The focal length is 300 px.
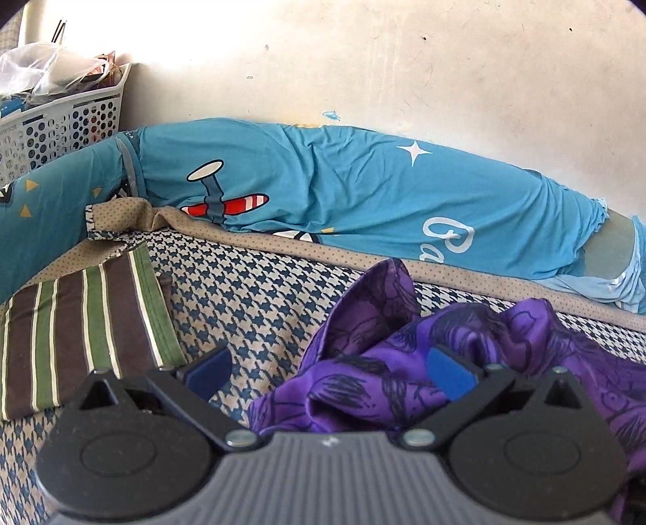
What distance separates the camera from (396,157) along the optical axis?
1.277 ft

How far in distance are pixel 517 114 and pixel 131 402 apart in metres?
0.56

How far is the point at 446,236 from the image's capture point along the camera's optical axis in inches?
15.61

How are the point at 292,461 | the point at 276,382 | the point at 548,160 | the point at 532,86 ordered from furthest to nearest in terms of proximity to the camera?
the point at 548,160, the point at 532,86, the point at 276,382, the point at 292,461

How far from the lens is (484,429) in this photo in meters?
0.06

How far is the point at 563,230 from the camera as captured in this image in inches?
14.01

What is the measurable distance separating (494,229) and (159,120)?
0.68 m

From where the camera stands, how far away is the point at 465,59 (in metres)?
0.35

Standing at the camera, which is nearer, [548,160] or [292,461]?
[292,461]

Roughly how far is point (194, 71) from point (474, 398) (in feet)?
2.14

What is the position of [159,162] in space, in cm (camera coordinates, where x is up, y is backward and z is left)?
(20.8, -45.0, 30.7)

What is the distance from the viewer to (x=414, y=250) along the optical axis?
41.4 centimetres

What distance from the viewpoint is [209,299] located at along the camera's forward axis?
1.111ft

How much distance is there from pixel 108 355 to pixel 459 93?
1.920 ft

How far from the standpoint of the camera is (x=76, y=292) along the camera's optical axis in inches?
11.09

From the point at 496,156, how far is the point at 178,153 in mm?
540

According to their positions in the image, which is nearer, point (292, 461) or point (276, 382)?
point (292, 461)

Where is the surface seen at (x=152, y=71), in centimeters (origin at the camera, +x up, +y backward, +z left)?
(44.6, -44.8, 38.3)

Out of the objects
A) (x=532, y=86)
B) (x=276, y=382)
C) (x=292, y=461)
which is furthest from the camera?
(x=532, y=86)

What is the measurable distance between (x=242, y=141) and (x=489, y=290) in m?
0.43

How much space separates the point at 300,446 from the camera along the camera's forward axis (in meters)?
0.06

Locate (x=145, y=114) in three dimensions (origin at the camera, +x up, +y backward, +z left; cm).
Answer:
(36.5, -50.4, 40.9)

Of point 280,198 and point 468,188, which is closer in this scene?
point 468,188
